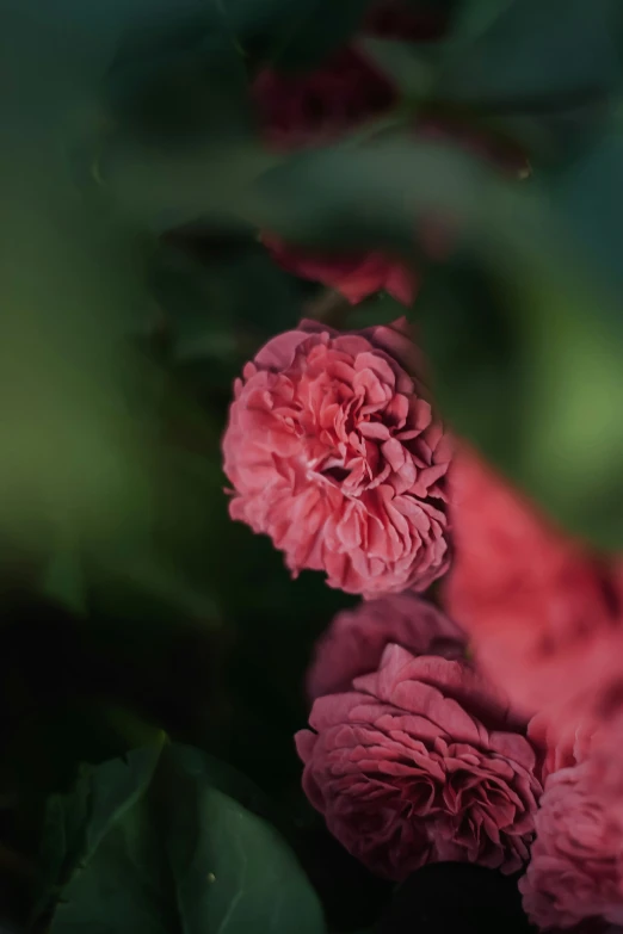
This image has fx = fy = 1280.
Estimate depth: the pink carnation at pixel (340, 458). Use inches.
11.2 inches.
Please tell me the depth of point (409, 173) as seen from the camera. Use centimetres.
27.5 centimetres.
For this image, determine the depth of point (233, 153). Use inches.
11.3 inches.
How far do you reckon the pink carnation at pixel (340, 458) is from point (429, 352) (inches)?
1.2 inches.
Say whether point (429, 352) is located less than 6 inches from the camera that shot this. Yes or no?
No.
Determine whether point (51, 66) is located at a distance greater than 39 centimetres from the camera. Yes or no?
No.
